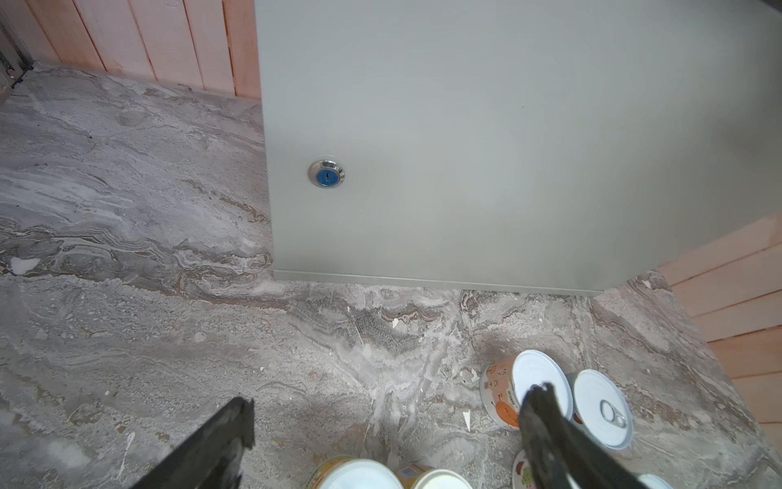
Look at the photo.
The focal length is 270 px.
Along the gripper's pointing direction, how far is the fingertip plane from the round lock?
0.144 m
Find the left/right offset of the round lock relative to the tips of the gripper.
0.039 m left
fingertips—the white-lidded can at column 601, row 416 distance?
0.341 m
